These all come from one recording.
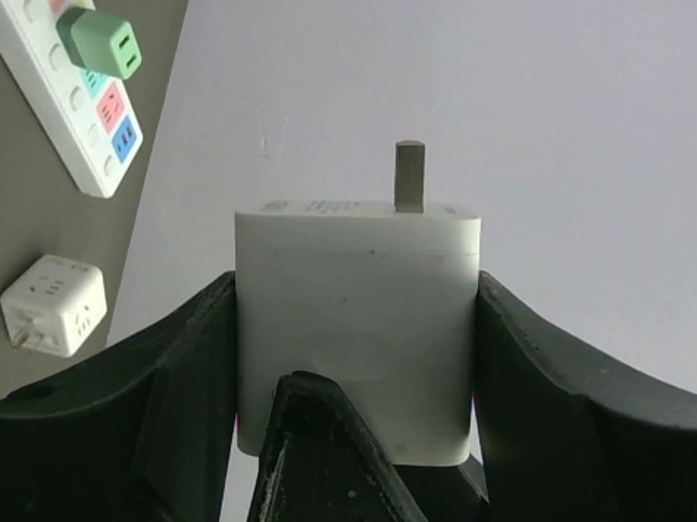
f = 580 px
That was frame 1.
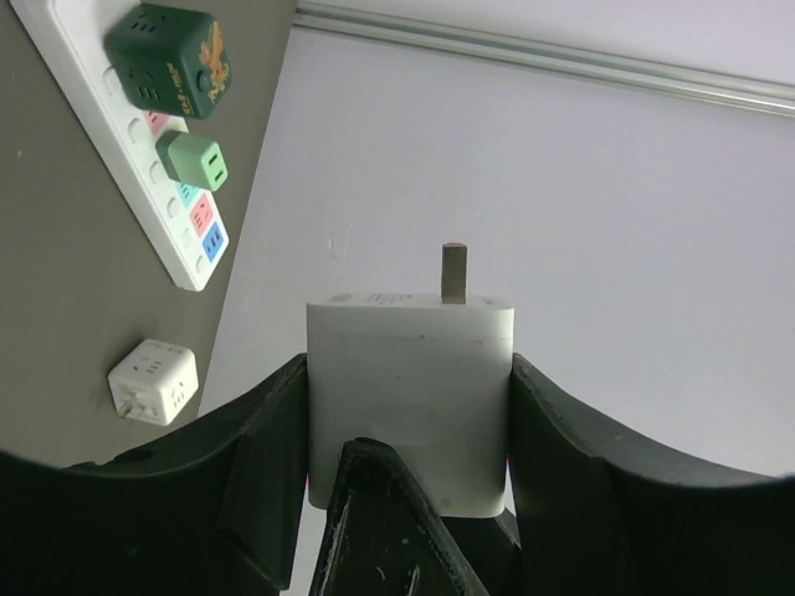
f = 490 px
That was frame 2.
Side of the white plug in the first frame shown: left.
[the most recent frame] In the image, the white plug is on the left.
